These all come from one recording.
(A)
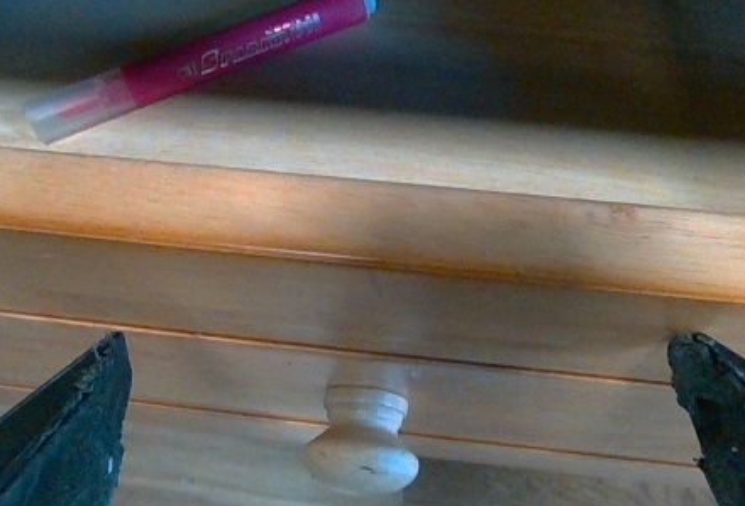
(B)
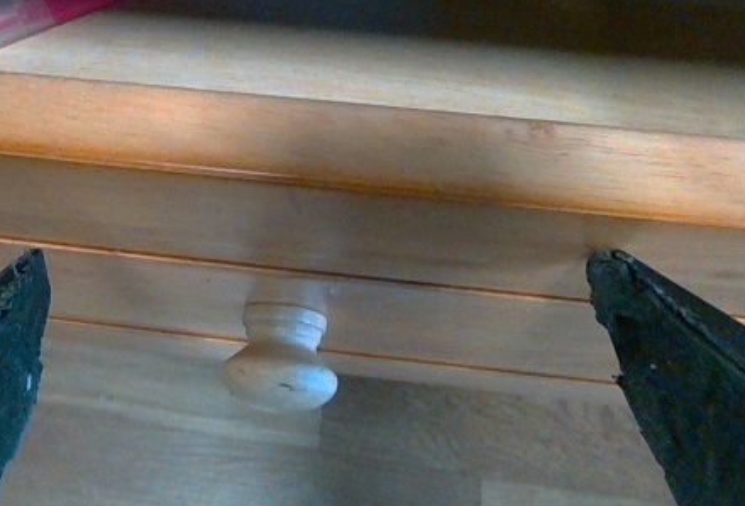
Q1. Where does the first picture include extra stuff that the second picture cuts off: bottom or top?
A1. top

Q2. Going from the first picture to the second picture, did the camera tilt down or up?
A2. down

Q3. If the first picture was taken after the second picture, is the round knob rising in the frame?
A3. no

